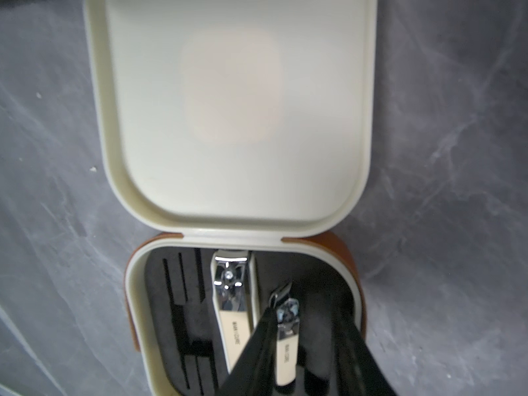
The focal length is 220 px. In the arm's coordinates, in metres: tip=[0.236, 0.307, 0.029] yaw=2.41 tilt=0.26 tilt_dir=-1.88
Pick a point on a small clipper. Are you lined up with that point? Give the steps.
Small clipper: pixel (285, 306)
Where the gripper would land: (295, 316)
Error right in the picture ≈ -0.005 m
Error up in the picture ≈ 0.005 m
Picture right, in the arm's axes = (cos(yaw), sin(yaw)) = (cos(2.41), sin(2.41)) = (-0.744, 0.668)
Picture up, in the arm's axes = (-sin(yaw), cos(yaw)) = (-0.668, -0.744)
Move = error right × picture right + error up × picture up = -0.005 × (-0.744, 0.668) + 0.005 × (-0.668, -0.744) = (0.000, -0.007) m
New position = tip + move = (0.236, 0.307) + (0.000, -0.007) = (0.236, 0.300) m
Length of the move = √(0.000² + (-0.007)²) = 0.007 m
Lined up (within 0.02 m)? 0.007 < 0.02, so yes
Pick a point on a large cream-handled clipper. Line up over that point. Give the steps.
Large cream-handled clipper: pixel (235, 296)
Where the gripper would land: (295, 316)
Error right in the picture ≈ -0.026 m
Error up in the picture ≈ 0.009 m
Picture right, in the arm's axes = (cos(yaw), sin(yaw)) = (cos(2.41), sin(2.41)) = (-0.744, 0.668)
Picture up, in the arm's axes = (-sin(yaw), cos(yaw)) = (-0.668, -0.744)
Move = error right × picture right + error up × picture up = -0.026 × (-0.744, 0.668) + 0.009 × (-0.668, -0.744) = (0.013, -0.024) m
New position = tip + move = (0.236, 0.307) + (0.013, -0.024) = (0.249, 0.283) m
Length of the move = √(0.013² + (-0.024)²) = 0.027 m
Lined up to begin with (within 0.02 m)? 0.027 ≥ 0.02, so no
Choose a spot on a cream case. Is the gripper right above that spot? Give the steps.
Cream case: pixel (233, 87)
Where the gripper would land: (295, 316)
Error right in the picture ≈ -0.027 m
Error up in the picture ≈ 0.090 m
Picture right, in the arm's axes = (cos(yaw), sin(yaw)) = (cos(2.41), sin(2.41)) = (-0.744, 0.668)
Picture up, in the arm's axes = (-sin(yaw), cos(yaw)) = (-0.668, -0.744)
Move = error right × picture right + error up × picture up = -0.027 × (-0.744, 0.668) + 0.090 × (-0.668, -0.744) = (-0.040, -0.085) m
New position = tip + move = (0.236, 0.307) + (-0.040, -0.085) = (0.196, 0.222) m
Length of the move = √((-0.040)² + (-0.085)²) = 0.094 m
Lined up (within 0.02 m)? 0.094 ≥ 0.02, so no
